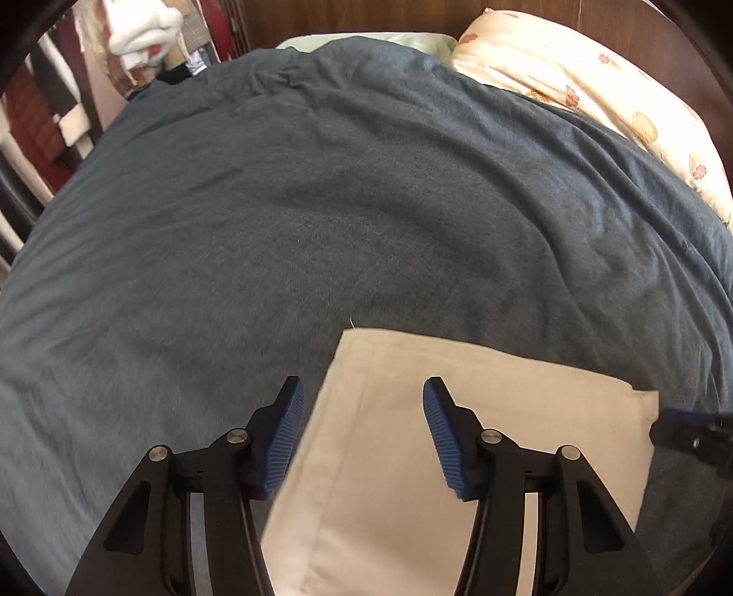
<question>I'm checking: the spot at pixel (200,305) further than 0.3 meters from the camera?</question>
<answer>no</answer>
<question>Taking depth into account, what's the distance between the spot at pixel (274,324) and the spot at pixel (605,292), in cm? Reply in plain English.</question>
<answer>The Euclidean distance from the spot at pixel (274,324) to the spot at pixel (605,292) measures 25.2 centimeters.</answer>
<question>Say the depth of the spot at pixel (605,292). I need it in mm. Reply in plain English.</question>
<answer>From where the picture was taken, the spot at pixel (605,292) is about 164 millimeters away.</answer>
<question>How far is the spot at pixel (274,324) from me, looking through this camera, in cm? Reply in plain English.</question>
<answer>From where the picture was taken, the spot at pixel (274,324) is about 17.5 centimeters away.</answer>
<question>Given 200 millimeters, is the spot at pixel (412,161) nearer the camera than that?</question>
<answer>no</answer>
